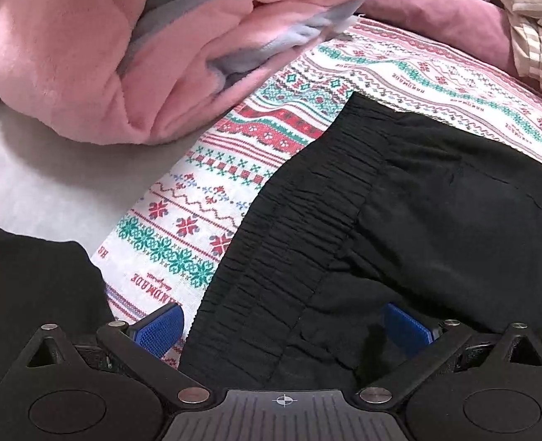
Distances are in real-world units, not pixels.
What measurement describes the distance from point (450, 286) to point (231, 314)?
0.395 feet

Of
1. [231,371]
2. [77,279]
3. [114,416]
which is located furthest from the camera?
[77,279]

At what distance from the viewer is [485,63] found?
33.6cm

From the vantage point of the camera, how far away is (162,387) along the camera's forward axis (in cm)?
6.3

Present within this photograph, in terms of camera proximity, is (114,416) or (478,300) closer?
(114,416)

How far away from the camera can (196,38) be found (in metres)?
0.205

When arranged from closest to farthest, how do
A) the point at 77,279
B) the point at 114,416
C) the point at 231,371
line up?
the point at 114,416 < the point at 231,371 < the point at 77,279

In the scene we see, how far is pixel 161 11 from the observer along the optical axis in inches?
7.45

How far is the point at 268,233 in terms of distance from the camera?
0.173 m

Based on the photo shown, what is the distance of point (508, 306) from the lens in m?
0.137

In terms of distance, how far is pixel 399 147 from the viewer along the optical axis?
0.206 m

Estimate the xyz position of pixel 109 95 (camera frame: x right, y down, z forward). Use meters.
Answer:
(-0.109, -0.084, 0.176)

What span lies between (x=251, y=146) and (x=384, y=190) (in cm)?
10.8

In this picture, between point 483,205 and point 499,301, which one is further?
point 483,205

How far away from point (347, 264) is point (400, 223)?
0.130 ft

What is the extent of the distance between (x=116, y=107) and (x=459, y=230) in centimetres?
23.5

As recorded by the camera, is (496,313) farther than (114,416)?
Yes

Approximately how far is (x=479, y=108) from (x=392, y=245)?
235 millimetres

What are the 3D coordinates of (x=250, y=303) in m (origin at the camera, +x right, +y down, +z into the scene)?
(-0.011, 0.042, 0.155)

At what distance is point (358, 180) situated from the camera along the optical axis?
0.185m

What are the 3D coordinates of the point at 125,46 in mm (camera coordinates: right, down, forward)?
(-101, -120, 173)

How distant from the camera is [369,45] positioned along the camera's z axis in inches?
13.91

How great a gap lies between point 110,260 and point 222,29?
201 mm
